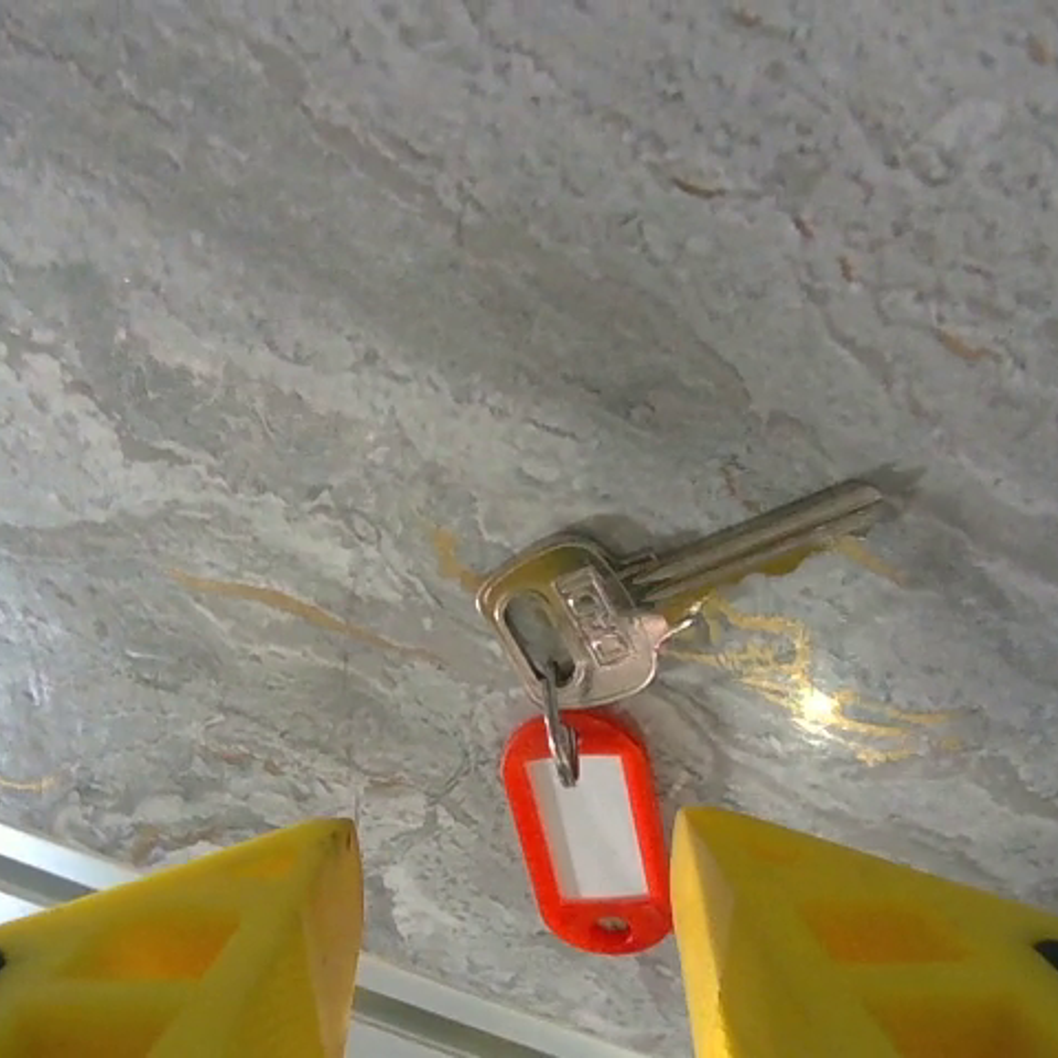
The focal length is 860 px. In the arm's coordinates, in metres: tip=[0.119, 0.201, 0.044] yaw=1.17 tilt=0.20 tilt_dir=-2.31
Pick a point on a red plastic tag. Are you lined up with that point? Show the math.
Red plastic tag: at (576, 832)
Where the gripper would land: (557, 693)
Gap right in the image ≈ 0.003 m
Gap up in the image ≈ -0.026 m
Image right, in the arm's axes = (cos(yaw), sin(yaw)) = (cos(1.17), sin(1.17)) = (0.390, 0.921)
Image up, in the arm's axes = (-sin(yaw), cos(yaw)) = (-0.921, 0.390)
Move = gap right × image right + gap up × image up = 0.003 × (0.390, 0.921) + (-0.026) × (-0.921, 0.390) = (0.025, -0.007) m
Target = tip + move = (0.119, 0.201) + (0.025, -0.007) = (0.144, 0.194) m
Distance to move = √(0.025² + (-0.007)²) = 0.026 m
Lined up (within 0.02 m)? 0.026 ≥ 0.02, so no
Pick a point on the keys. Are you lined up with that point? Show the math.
Keys: at (649, 594)
Where the gripper would land: (557, 693)
Gap right in the image ≈ 0.013 m
Gap up in the image ≈ 0.016 m
Image right, in the arm's axes = (cos(yaw), sin(yaw)) = (cos(1.17), sin(1.17)) = (0.390, 0.921)
Image up, in the arm's axes = (-sin(yaw), cos(yaw)) = (-0.921, 0.390)
Move = gap right × image right + gap up × image up = 0.013 × (0.390, 0.921) + 0.016 × (-0.921, 0.390) = (-0.010, 0.018) m
Target = tip + move = (0.119, 0.201) + (-0.010, 0.018) = (0.109, 0.219) m
Distance to move = √((-0.010)² + 0.018²) = 0.021 m
Lined up (within 0.02 m)? 0.021 ≥ 0.02, so no
